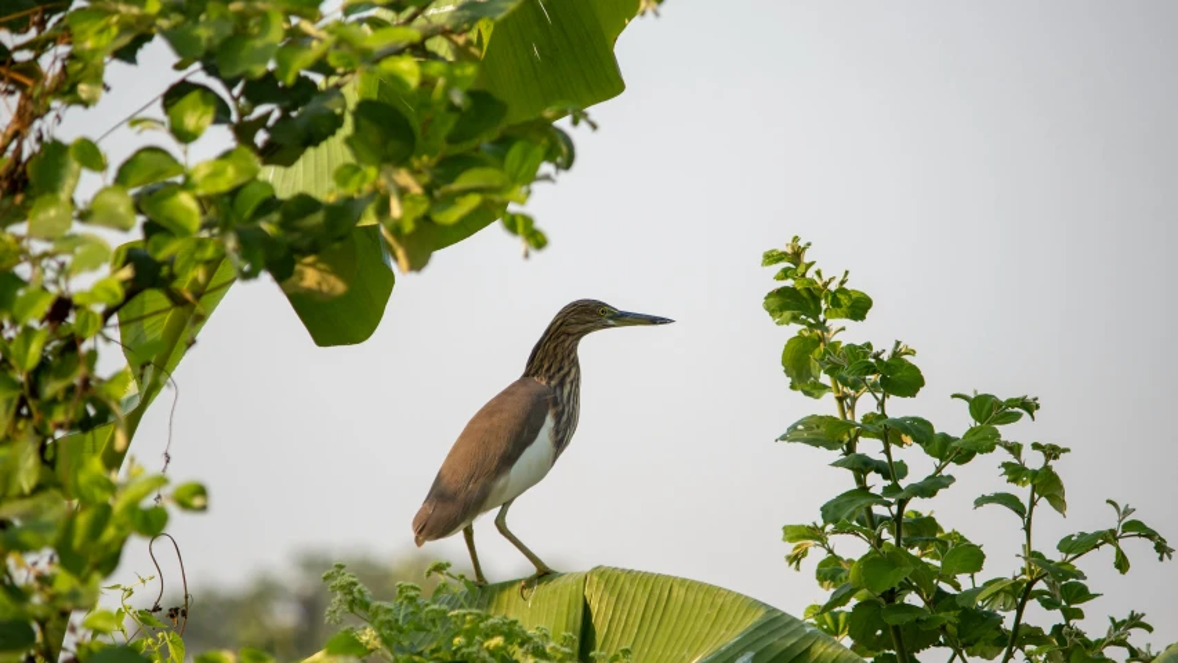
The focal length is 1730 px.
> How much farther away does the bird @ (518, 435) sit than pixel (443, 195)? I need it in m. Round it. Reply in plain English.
0.72 m behind.
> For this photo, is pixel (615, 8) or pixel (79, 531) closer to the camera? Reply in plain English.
It looks like pixel (79, 531) is nearer.
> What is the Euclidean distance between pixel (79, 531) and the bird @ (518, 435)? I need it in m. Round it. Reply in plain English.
roughly 0.77 m
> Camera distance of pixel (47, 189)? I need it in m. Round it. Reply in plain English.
The camera is 0.86 m from pixel (47, 189).
